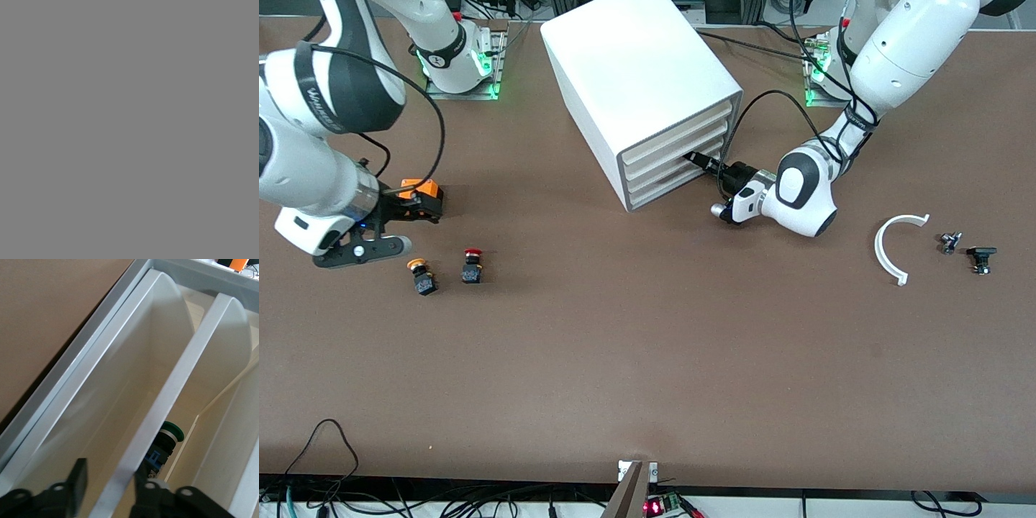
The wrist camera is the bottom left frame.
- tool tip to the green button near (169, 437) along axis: 9cm
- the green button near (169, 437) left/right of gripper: Right
